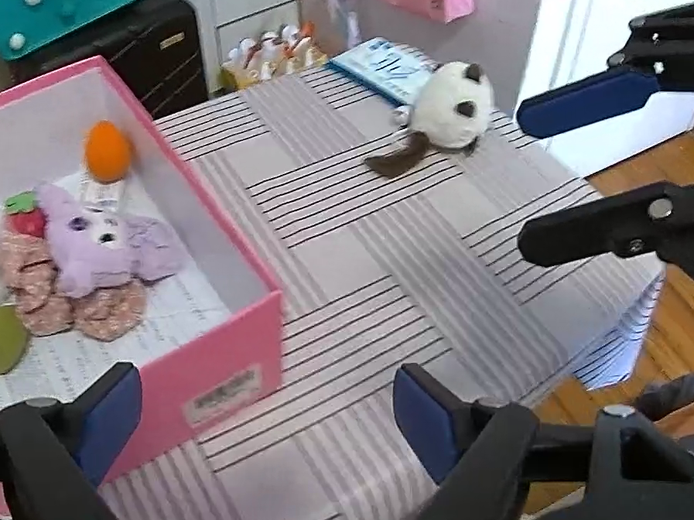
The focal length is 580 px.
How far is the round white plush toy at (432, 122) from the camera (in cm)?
51.6
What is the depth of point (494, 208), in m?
0.466
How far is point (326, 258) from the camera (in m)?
0.440
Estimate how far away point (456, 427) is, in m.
0.107
